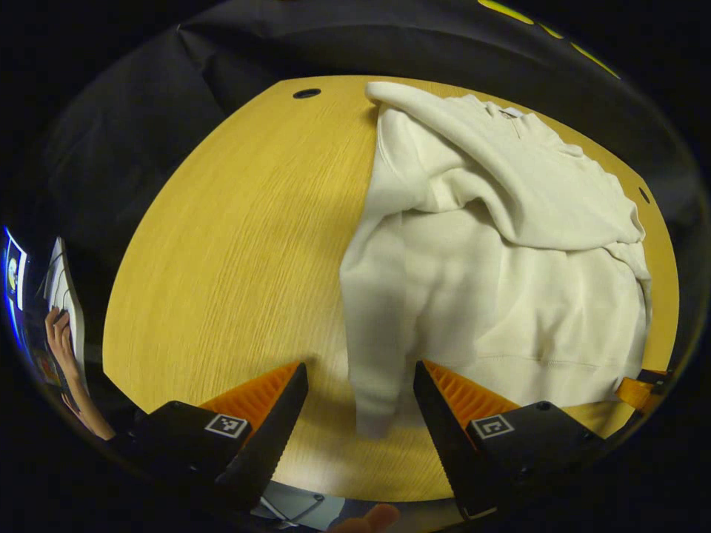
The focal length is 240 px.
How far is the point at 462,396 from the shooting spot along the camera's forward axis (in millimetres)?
91

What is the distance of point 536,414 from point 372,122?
0.35 m

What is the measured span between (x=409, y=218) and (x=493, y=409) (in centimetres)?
16.5

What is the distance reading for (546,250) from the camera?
0.16 m

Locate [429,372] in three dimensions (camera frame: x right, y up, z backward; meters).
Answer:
(0.042, -0.070, -0.119)

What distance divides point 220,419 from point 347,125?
1.120 ft

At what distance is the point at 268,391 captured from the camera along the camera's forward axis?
100 millimetres

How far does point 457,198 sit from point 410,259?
7.8 cm

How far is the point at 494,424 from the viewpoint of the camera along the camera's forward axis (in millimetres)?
57

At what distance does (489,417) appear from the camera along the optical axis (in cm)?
6.3

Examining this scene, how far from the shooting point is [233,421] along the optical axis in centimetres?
6.3

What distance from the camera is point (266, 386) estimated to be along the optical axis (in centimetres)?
10.5

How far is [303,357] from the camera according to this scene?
16.7 cm

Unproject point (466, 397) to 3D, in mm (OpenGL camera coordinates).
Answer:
(53, -72, -89)

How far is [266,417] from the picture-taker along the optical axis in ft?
0.25

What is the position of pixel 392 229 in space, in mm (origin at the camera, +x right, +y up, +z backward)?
(28, 32, -180)

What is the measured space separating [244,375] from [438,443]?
16.0cm
